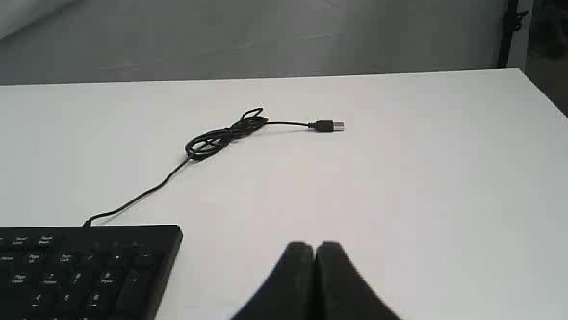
If the gripper were to line up with the keyboard @ (78, 303), would it shift left or right?
1. right
2. left

2

How far is the keyboard @ (78, 303) from where the picture was taken?
1. 29.1 centimetres
2. 14.5 centimetres

1

What is the vertical displacement of the keyboard @ (78, 303) from the gripper axis in the gripper frame?
1. up 10.5 centimetres
2. down 10.5 centimetres

2

